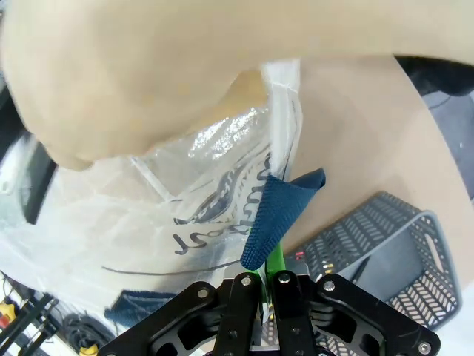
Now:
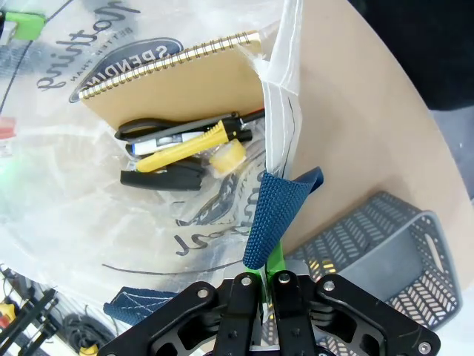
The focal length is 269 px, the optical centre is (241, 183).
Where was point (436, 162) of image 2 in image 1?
[436, 163]
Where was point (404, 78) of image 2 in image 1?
[404, 79]
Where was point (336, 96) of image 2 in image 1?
[336, 97]
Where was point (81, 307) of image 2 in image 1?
[81, 307]
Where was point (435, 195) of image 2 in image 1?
[435, 195]
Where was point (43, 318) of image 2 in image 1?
[43, 318]
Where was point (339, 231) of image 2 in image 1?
[339, 231]
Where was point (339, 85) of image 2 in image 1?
[339, 86]
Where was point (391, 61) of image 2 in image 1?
[391, 61]
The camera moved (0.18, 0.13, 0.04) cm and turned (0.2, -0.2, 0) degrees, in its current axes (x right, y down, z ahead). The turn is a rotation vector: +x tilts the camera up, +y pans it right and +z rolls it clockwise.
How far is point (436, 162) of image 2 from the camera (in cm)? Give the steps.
In image 1: (436, 163)
Lens distortion: too large to triangulate
Depth ≈ 35.9 cm
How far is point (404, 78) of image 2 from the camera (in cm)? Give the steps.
In image 1: (404, 79)
Lens distortion: too large to triangulate
Depth ≈ 33.8 cm
